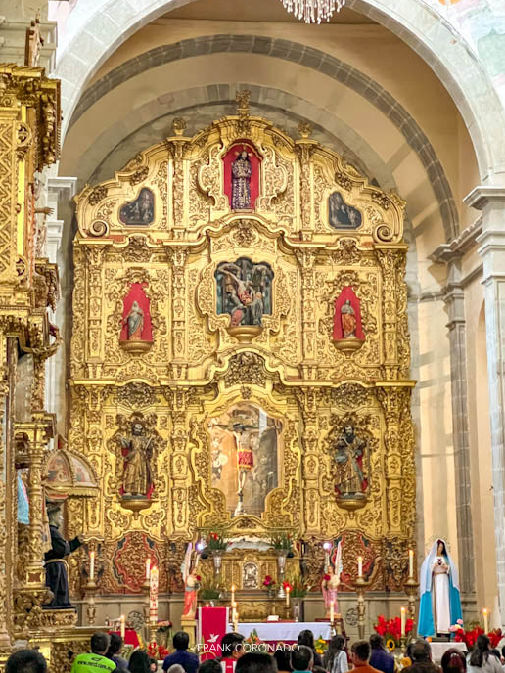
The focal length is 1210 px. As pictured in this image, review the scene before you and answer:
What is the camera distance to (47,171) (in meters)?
16.5

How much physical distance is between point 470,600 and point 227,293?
256 inches

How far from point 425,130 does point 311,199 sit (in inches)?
91.6

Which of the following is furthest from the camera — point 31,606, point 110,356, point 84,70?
point 110,356

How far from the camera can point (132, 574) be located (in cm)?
1961

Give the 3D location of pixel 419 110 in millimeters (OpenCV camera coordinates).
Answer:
(2928, -3975, 21220)

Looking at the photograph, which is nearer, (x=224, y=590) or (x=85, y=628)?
(x=85, y=628)

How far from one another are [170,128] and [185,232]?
222 centimetres

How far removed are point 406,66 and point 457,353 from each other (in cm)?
512

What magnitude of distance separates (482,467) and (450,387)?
5.63ft

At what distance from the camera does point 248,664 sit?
540 cm

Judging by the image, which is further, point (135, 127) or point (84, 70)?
point (135, 127)

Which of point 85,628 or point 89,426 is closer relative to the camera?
point 85,628

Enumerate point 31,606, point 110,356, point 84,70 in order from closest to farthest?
point 31,606
point 84,70
point 110,356

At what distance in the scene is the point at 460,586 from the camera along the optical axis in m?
20.0

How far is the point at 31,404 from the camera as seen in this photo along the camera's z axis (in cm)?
1099

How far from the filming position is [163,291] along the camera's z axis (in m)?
20.7

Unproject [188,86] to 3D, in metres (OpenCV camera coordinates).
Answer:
(-1.15, -4.48, 21.65)

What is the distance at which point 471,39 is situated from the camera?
59.9 ft

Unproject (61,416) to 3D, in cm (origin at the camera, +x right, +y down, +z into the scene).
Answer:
(-319, 133, 2013)

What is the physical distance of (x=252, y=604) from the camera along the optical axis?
1918 centimetres

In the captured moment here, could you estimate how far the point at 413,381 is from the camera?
20.5m

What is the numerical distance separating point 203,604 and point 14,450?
10496 mm
